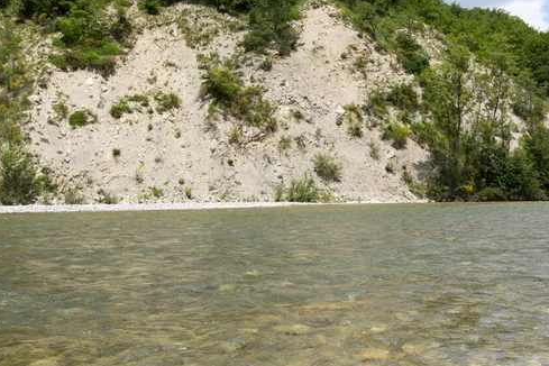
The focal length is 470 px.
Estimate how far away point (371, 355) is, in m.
4.406
